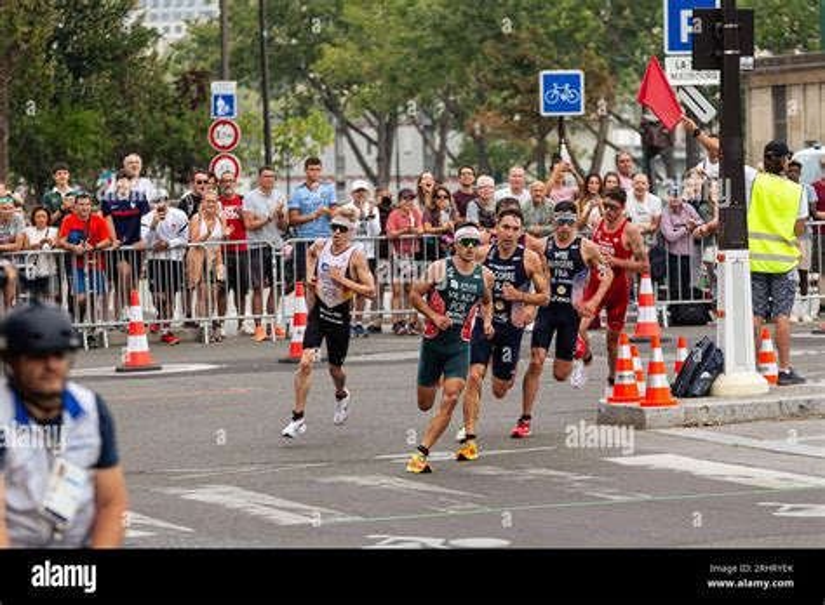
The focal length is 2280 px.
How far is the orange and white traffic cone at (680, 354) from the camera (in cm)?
1882.8
